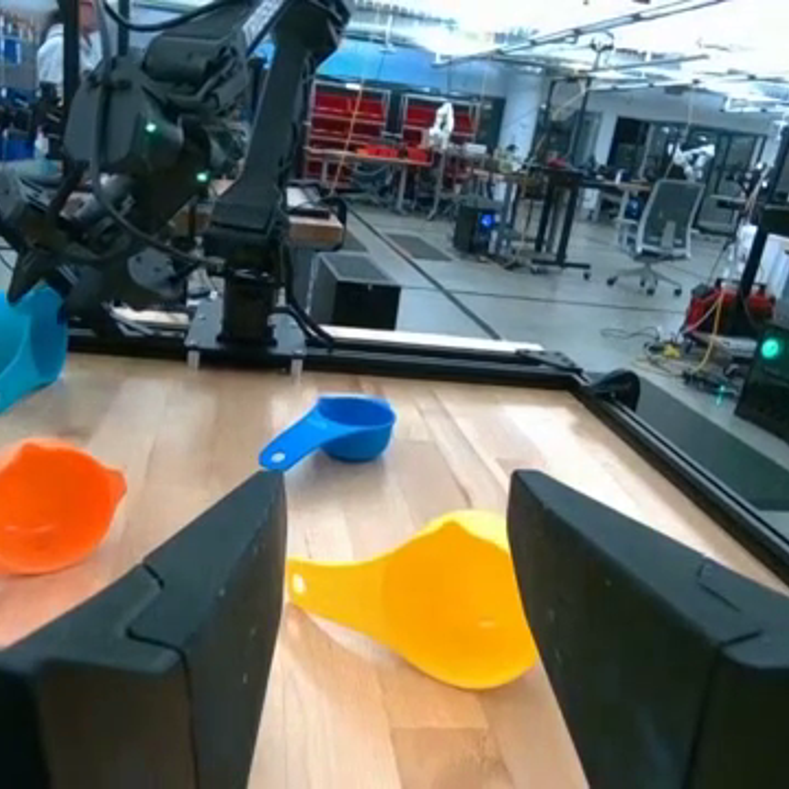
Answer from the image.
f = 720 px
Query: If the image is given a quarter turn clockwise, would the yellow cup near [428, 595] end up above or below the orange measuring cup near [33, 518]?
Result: below
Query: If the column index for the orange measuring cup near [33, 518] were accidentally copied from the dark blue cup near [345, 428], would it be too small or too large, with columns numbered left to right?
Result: too large
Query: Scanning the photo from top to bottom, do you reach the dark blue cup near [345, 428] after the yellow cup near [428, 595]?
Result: no
